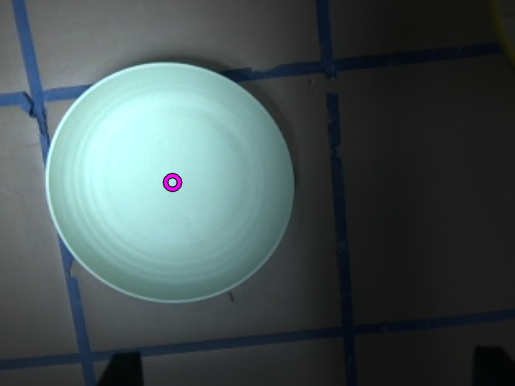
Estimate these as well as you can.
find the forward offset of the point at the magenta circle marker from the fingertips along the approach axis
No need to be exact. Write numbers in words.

Two hundred ninety-nine millimetres.

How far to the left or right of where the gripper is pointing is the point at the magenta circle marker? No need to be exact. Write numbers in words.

Left ninety-one millimetres.

